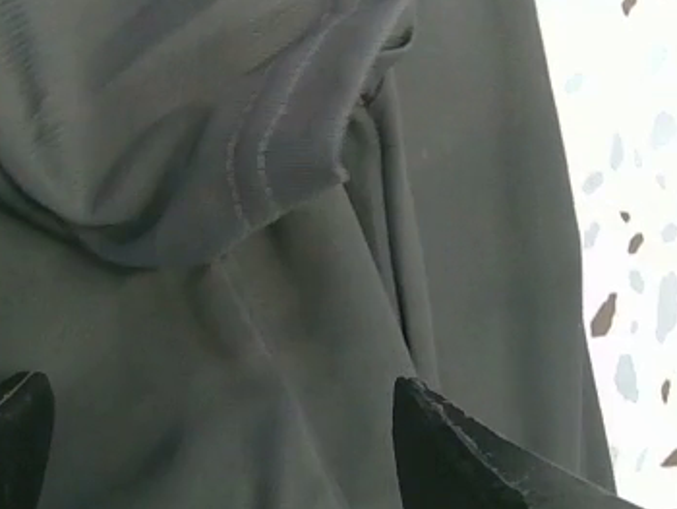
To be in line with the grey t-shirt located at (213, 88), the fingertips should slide 0.2 centimetres to the left.
